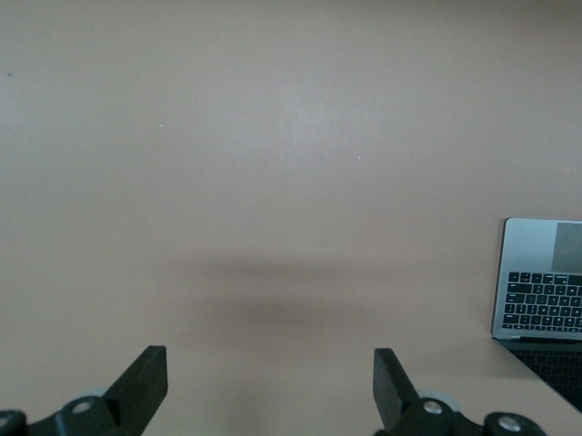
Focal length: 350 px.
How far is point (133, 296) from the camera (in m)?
0.609
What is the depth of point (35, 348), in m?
0.622
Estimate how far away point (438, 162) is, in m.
0.577
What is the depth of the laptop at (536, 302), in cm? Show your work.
Actual span ≈ 24.1 cm
Endpoints: (536, 219), (536, 372)
Apparent span = 372 - 219 = 153 px
Distance = focal length × actual span / apparent span = 350 × 24.1 / 153 = 55.1 cm
